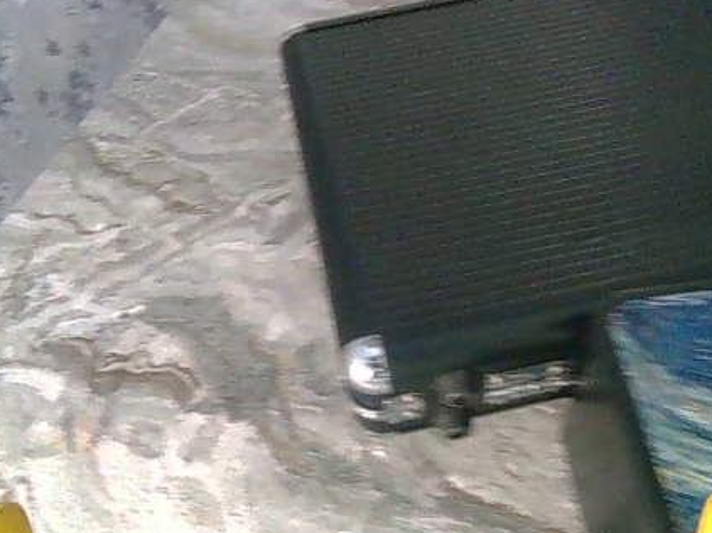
Compute the depth of pixel x=97, y=159 in camera coordinates.
About 15.2 inches.
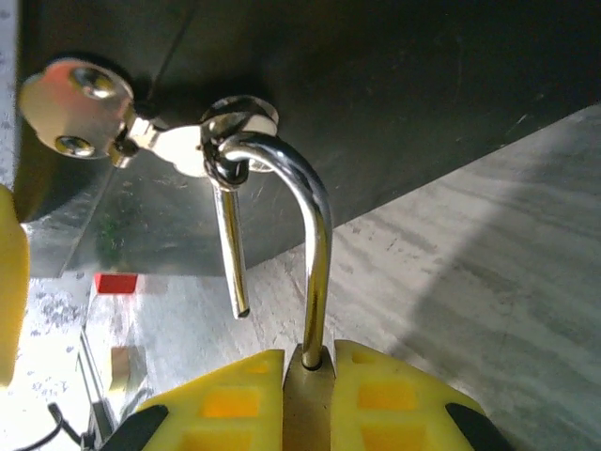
Compute the depth of pixel x=437, y=54 in camera coordinates.
About 2.4 inches.
